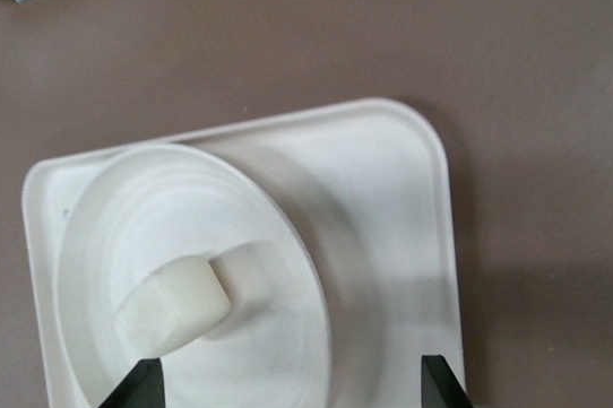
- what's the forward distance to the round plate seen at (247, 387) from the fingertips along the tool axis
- Close to 7.5cm.
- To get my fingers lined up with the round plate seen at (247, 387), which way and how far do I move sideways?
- Best guess: 3.0cm to the left.
